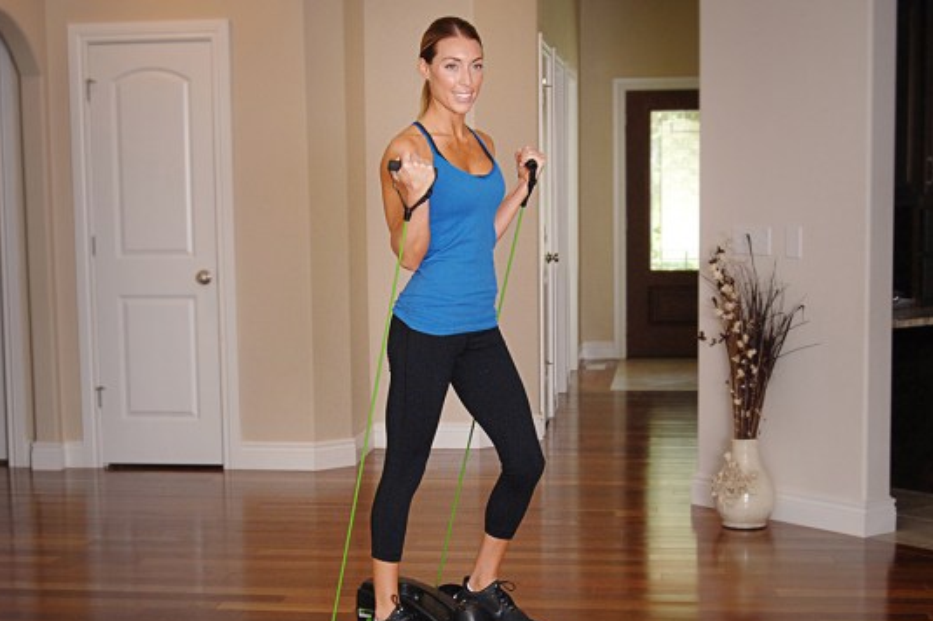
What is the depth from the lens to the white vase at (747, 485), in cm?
585.5
